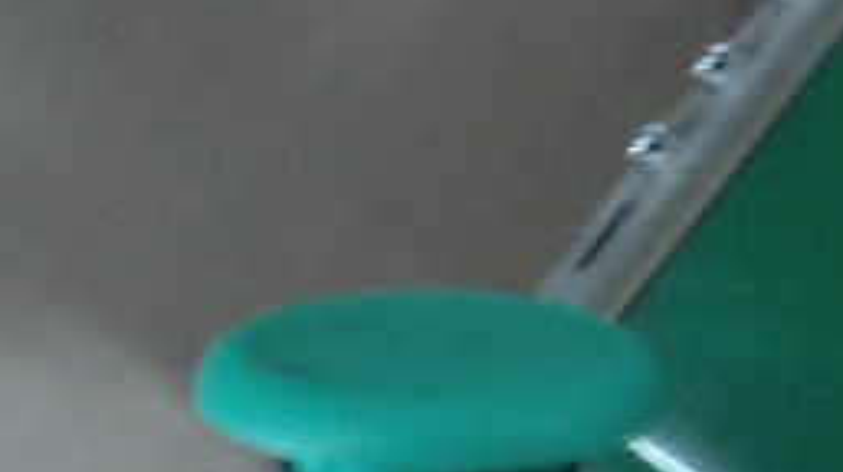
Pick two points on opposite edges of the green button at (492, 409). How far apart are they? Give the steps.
Actual span ≈ 4.1 cm
Edges: (201, 409), (657, 409)
Apparent span = 657 − 201 = 456 px
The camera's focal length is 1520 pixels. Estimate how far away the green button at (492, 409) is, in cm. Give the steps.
Distance from the camera = focal length × actual span ÷ apparent span = 1520 × 4.1 ÷ 456 = 13.7 cm
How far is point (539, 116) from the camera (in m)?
0.274
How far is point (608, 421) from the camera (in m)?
0.132
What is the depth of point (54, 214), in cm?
27.3
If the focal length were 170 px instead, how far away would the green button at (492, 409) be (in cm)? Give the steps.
Distance from the camera = focal length × actual span ÷ apparent span = 170 × 4.1 ÷ 456 = 1.5 cm
